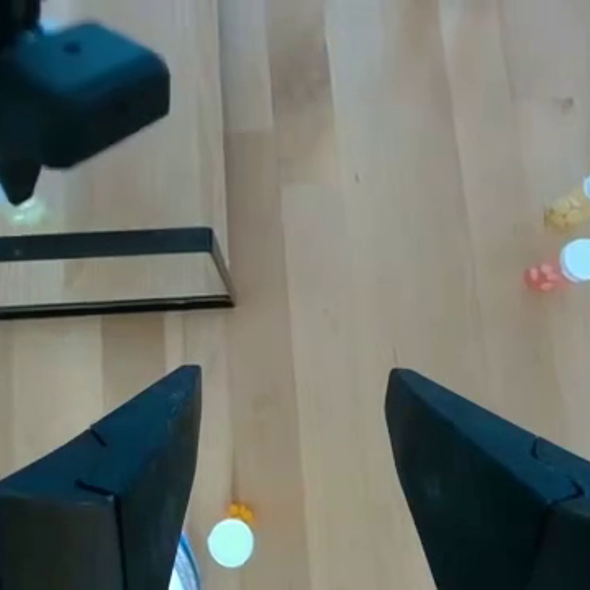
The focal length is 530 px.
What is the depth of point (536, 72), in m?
0.429
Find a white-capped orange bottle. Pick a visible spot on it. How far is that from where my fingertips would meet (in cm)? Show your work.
Where the fingertips would meet: pixel (297, 391), depth: about 11.0 cm
White-capped orange bottle: pixel (231, 538), depth: about 32.2 cm
Forward = object depth - fingertip depth = 32.2 - 11.0 = 21.2 cm
Right of the fingertips: about -2.0 cm
Down from the fingertips: about 12.7 cm
Straight-line distance = sqrt(forward^2 + right^2 + down^2) = sqrt(21.2^2 + (-2.0)^2 + 12.7^2) = 24.8 cm
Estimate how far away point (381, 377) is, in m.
0.392
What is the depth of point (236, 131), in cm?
42.8
